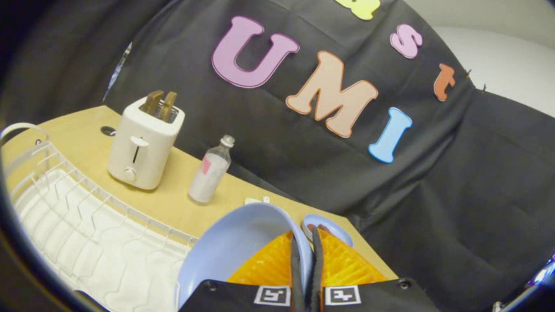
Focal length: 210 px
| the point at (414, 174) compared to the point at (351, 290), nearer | The point at (351, 290) |
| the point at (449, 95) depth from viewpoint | 0.89 m |
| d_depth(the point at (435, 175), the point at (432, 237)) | 0.16 m |
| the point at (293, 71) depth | 0.73 m |
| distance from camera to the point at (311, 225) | 0.61 m |
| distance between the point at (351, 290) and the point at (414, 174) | 1.12 m |
